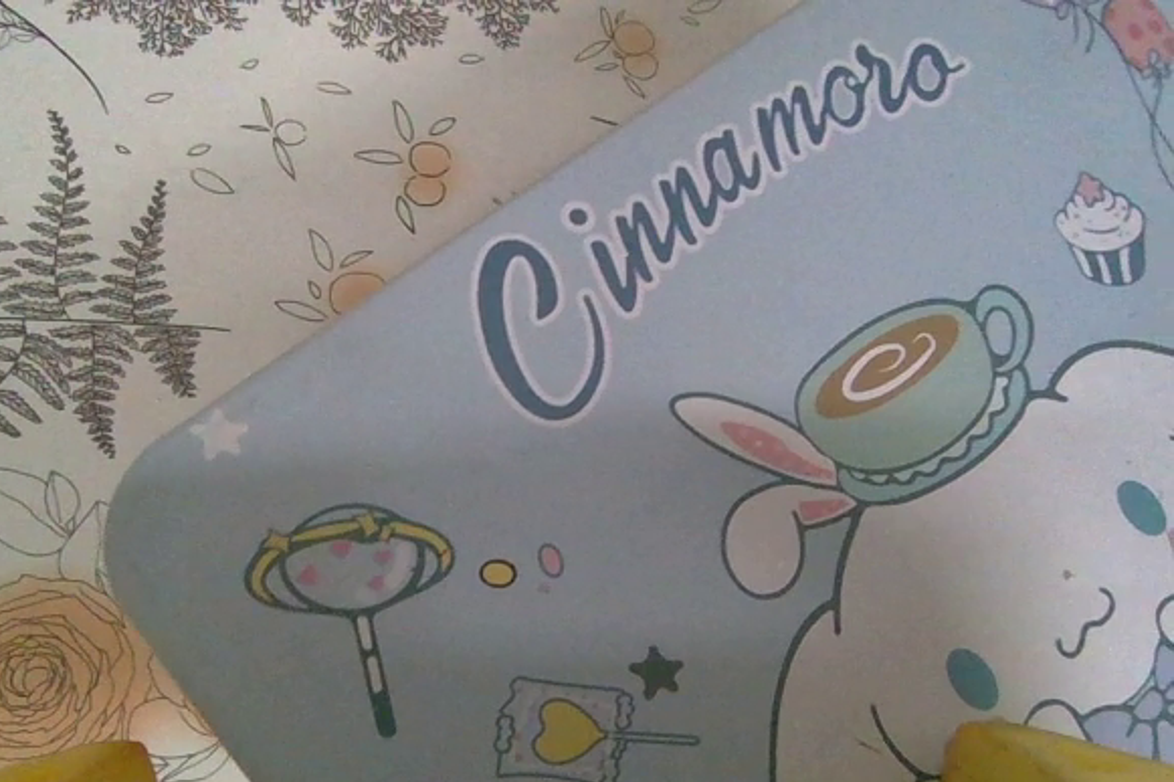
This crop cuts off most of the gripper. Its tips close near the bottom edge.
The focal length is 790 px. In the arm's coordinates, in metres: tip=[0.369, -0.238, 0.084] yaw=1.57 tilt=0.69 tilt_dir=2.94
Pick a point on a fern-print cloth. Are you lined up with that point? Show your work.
Fern-print cloth: at (138, 192)
Going straight down, the gripper lands at: (549, 774)
Offset right in the picture ≈ -0.078 m
Offset up in the picture ≈ 0.114 m
Picture right, in the arm's axes = (cos(yaw), sin(yaw)) = (cos(1.57), sin(1.57)) = (0.001, 1.000)
Picture up, in the arm's axes = (-sin(yaw), cos(yaw)) = (-1.000, 0.001)
Move = offset right · picture right + offset up · picture up = -0.078 · (0.001, 1.000) + 0.114 · (-1.000, 0.001) = (-0.114, -0.078) m
Goal = tip + move = (0.369, -0.238) + (-0.114, -0.078) = (0.255, -0.316) m
Length of the move = √((-0.114)² + (-0.078)²) = 0.138 m
Lined up (within 0.02 m)? 0.138 ≥ 0.02, so no
